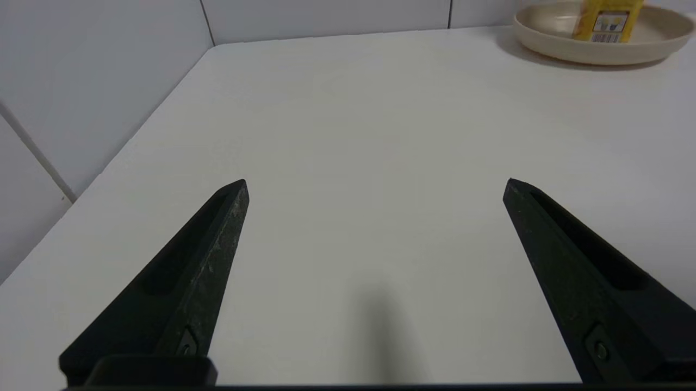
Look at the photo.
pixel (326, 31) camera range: 23.6 in
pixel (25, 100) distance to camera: 11.2 in
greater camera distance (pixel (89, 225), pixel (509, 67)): Pixel (509, 67)
